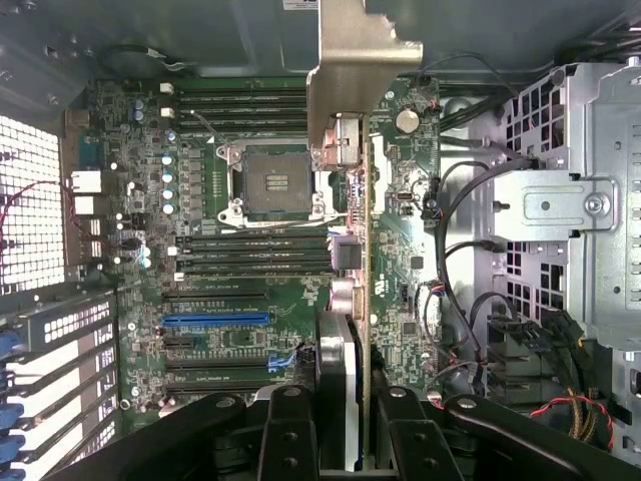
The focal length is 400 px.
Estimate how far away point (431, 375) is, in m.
0.351
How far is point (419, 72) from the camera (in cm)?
33.1
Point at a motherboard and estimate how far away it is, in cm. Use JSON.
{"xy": [236, 237], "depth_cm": 34.0}
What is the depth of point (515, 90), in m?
0.334
